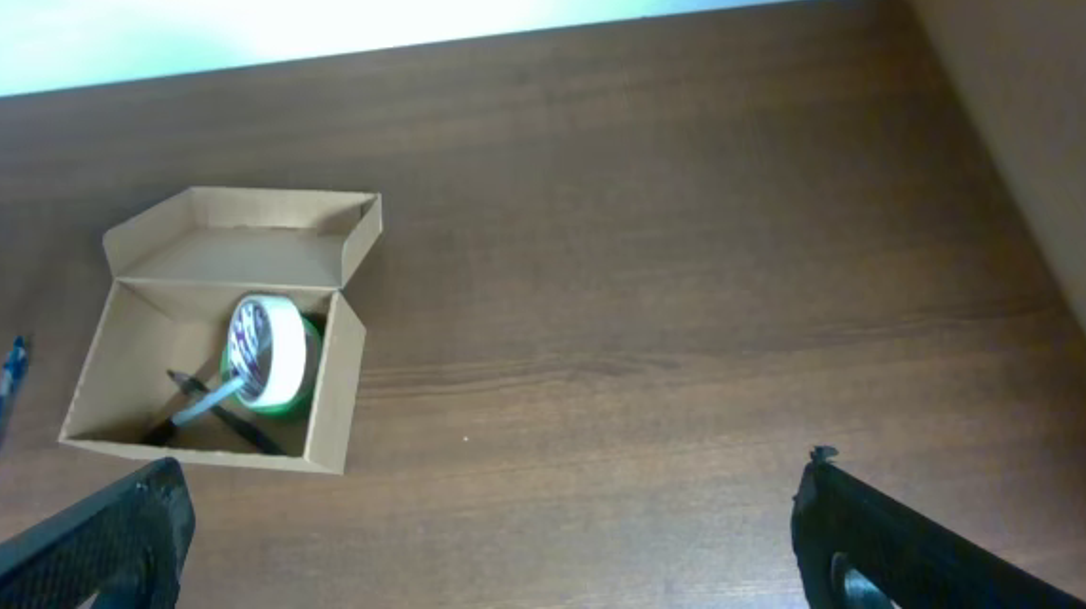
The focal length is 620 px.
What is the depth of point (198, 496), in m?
0.530
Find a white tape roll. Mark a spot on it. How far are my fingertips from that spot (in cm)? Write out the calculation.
Where the fingertips would meet: pixel (492, 492), depth ≈ 9.5 cm
White tape roll: pixel (264, 346), depth ≈ 49.5 cm
Ahead = object depth - fingertip depth = 49.5 - 9.5 = 40.0 cm
Right of the fingertips ≈ -18.4 cm
Down from the fingertips ≈ 3.0 cm
Straight-line distance = √(ahead² + right² + down²) = √(40.0² + (-18.4)² + 3.0²) = 44.1 cm
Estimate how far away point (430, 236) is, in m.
0.628
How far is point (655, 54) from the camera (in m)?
0.718
